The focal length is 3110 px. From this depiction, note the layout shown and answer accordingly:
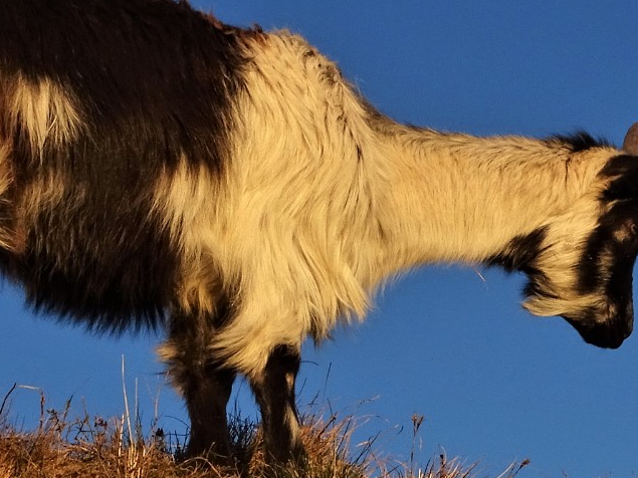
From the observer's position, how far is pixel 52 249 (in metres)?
13.3

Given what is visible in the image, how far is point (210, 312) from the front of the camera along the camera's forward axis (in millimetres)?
14632

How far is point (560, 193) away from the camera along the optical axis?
666 inches

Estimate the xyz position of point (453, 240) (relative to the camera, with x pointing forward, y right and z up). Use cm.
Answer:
(1646, 71, -1)

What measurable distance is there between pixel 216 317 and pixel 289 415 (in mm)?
582

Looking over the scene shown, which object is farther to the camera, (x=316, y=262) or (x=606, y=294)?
(x=606, y=294)

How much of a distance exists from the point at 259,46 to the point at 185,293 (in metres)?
1.27

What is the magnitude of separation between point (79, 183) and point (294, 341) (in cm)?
184

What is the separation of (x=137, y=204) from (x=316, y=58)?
7.25ft

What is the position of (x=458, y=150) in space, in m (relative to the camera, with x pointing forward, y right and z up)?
(16.64, 0.75, 0.48)

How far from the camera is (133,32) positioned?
534 inches

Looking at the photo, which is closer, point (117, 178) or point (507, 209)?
point (117, 178)

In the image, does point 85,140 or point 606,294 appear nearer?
point 85,140

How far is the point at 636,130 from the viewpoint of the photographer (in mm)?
17969

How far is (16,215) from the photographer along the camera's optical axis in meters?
13.1

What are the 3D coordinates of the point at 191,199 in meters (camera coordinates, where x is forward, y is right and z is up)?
(13.66, -0.56, 0.17)

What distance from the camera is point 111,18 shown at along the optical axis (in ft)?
44.3

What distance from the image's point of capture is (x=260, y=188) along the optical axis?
14.1 metres

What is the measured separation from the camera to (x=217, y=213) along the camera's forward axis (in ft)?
45.7

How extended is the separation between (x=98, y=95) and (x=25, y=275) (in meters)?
1.10

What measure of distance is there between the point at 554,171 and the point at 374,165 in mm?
1825
